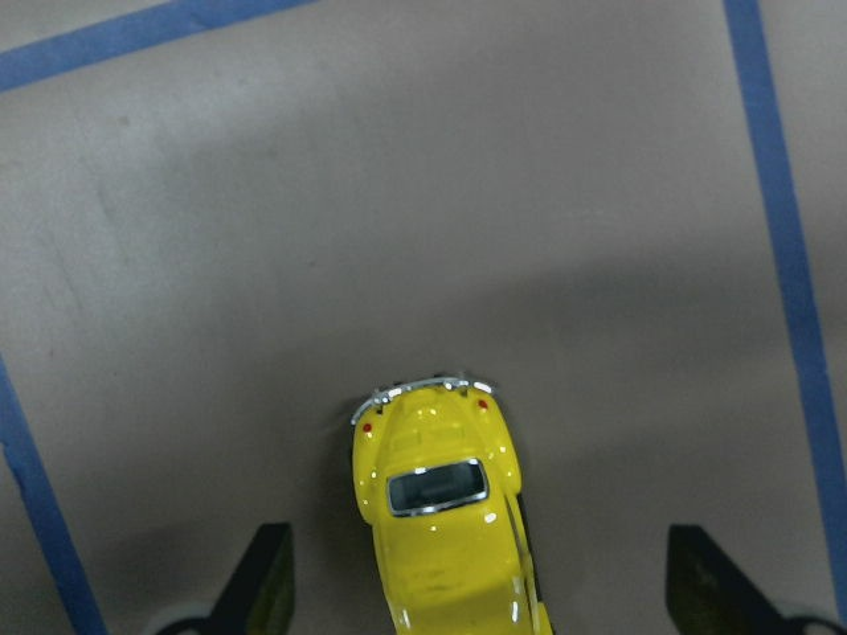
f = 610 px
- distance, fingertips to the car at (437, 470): 2.0 centimetres.
